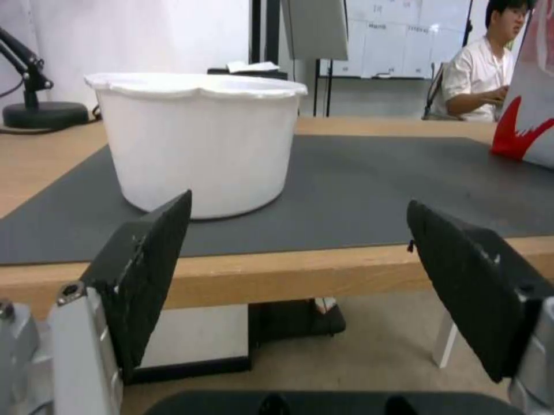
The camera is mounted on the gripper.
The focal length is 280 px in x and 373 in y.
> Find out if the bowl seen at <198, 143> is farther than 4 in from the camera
Yes.
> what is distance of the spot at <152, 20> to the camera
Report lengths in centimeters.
Approximately 72.8 cm.
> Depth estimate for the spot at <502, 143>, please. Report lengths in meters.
Approximately 0.543 m.
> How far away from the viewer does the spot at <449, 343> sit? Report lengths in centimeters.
Approximately 115.4 cm.
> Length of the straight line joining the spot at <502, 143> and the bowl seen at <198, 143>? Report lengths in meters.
Approximately 0.599 m.
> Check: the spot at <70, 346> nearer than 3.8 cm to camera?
No.
